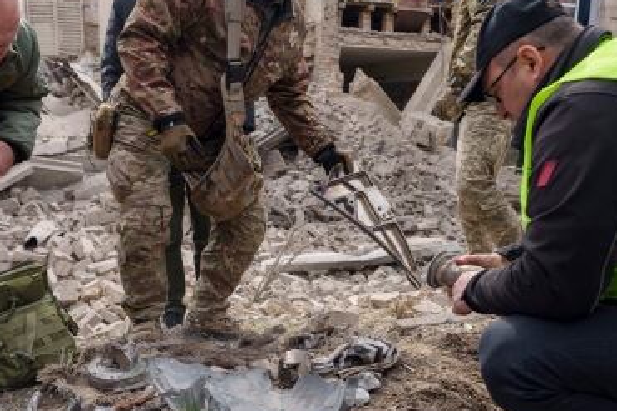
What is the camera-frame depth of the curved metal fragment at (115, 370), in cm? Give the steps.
Edge pixels: (84, 367), (146, 366)
Actual size across the line of sight ≈ 27.4 cm
Apparent size = √((146 - 84)² + (367 - 366)²) = 62 px
Focal length ≈ 660 px
Depth = focal length · actual size / apparent size = 660 · 27.4 / 62 = 291.7 cm
